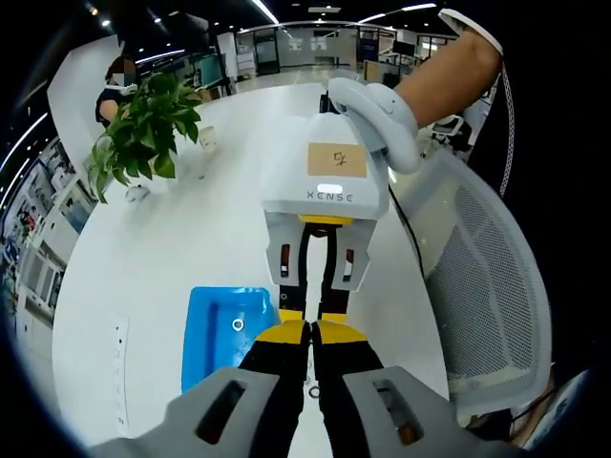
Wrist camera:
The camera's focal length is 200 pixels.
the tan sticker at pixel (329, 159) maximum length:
0.026 meters
